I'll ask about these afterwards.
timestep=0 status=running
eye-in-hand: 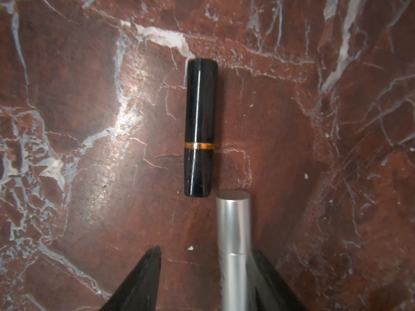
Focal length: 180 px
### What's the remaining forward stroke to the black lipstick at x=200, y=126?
4.0 cm.

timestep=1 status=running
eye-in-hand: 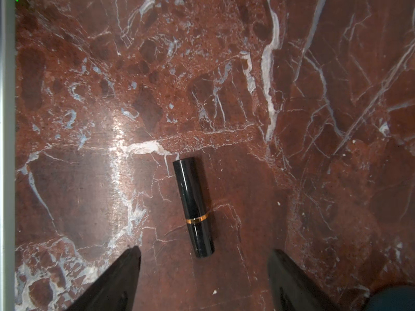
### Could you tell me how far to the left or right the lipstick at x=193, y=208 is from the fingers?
Left 0.8 cm.

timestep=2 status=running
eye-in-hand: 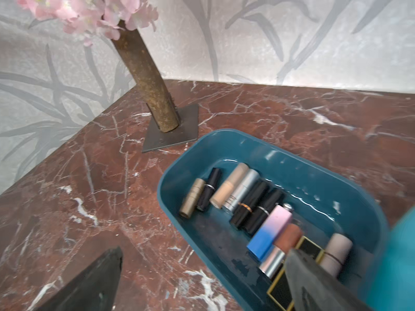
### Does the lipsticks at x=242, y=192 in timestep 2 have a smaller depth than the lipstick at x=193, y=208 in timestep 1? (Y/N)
N.

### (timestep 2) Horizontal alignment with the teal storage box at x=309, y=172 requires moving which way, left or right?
Right.

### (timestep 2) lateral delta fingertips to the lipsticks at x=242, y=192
Right 5.9 cm.

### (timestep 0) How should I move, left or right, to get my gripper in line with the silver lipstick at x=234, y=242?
Right.

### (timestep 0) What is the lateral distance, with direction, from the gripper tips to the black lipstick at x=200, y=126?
Left 0.2 cm.

